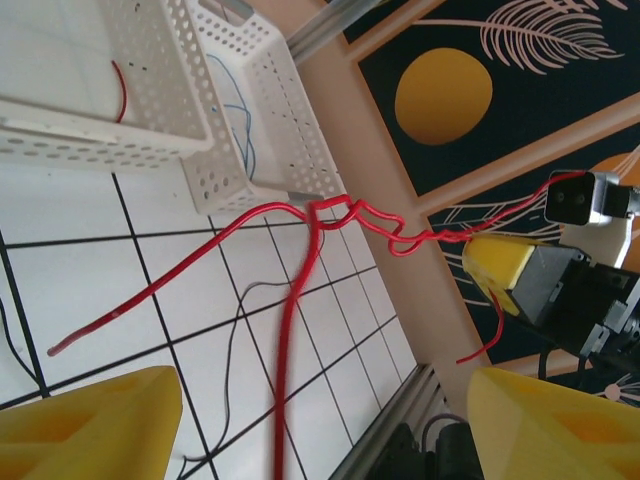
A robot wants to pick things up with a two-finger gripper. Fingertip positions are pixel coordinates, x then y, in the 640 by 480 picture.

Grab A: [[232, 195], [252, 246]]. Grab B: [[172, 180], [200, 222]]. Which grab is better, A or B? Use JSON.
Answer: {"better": "A", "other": "misses"}

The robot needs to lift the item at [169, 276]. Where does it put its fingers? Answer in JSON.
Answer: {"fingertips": [[207, 218], [226, 252]]}

